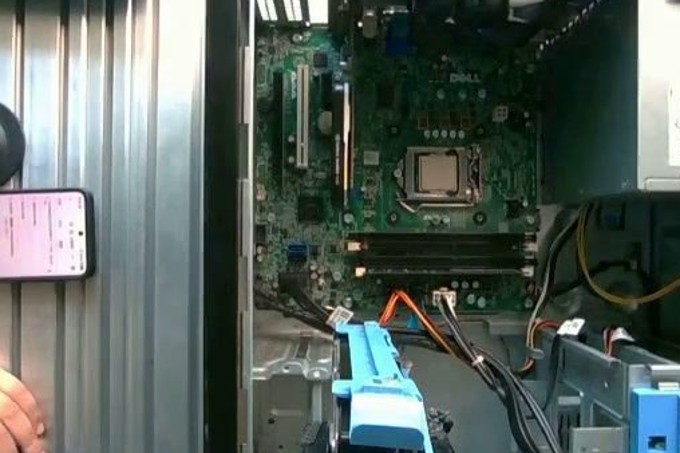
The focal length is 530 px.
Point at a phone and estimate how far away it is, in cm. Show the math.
Location: (16, 236)
Opposite edges: (3, 192), (5, 280)
Span in the image = sqrt((5 - 3)**2 + (280 - 192)**2) = 88 px
Real span ~ 7.6 cm
Distance = focal length * real span / span in the image = 530 * 7.6 / 88 = 45.8 cm
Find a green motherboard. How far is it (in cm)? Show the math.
Location: (388, 153)
Opposite edges: (396, 52), (396, 286)
Span in the image = 286 - 52 = 234 px
Real span ~ 19.9 cm
Distance = focal length * real span / span in the image = 530 * 19.9 / 234 = 45.1 cm
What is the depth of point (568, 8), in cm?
38.3
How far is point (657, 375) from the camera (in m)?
0.31
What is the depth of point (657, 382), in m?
0.31
